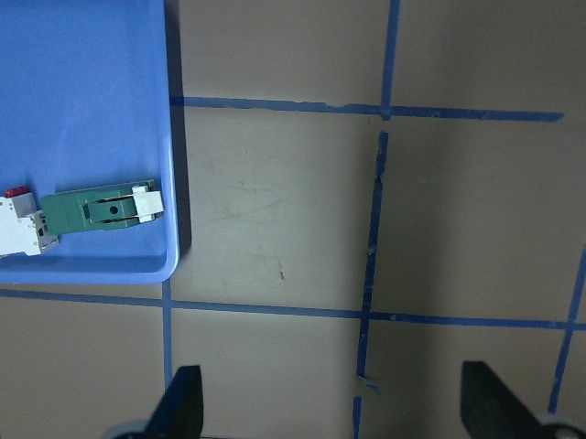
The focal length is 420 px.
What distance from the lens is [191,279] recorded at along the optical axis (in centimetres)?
50.1

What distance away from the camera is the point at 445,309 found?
1.633 ft

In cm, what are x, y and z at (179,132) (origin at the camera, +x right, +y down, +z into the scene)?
(-12.7, -9.4, 45.9)

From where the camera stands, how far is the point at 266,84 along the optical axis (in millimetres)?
443

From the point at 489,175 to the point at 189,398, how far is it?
419mm

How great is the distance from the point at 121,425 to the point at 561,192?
1.988 feet

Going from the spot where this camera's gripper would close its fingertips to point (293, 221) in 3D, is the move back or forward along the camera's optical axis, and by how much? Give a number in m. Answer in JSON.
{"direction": "forward", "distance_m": 0.318}

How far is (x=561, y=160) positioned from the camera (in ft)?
1.48

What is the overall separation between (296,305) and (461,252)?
0.20 m

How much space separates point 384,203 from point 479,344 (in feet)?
0.69

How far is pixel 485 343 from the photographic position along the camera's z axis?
0.51 meters

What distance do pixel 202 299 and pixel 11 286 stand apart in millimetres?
232

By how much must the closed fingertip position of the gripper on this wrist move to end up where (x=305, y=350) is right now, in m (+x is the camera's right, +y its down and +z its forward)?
(-0.002, 0.103, 0.357)

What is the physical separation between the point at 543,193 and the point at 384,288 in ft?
0.66

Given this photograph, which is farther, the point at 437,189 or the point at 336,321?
the point at 336,321

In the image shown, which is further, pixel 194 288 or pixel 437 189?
pixel 194 288

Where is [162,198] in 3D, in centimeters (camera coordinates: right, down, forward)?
(-14.4, -2.1, 45.3)

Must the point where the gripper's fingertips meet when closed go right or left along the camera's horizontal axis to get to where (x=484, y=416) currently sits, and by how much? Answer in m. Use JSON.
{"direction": "right", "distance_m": 0.044}

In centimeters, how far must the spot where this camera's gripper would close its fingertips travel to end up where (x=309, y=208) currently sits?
32.1

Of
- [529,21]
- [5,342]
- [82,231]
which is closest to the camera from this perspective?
[529,21]

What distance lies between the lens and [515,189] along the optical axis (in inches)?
18.12

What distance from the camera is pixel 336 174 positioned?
463mm

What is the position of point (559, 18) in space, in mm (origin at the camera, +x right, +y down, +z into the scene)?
(261, -199, 417)

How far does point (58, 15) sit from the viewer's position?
1.414 ft

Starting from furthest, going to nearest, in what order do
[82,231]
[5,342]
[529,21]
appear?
[5,342] > [82,231] > [529,21]

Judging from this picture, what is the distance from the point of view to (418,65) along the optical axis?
43.3 centimetres

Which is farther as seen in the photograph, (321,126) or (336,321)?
(336,321)
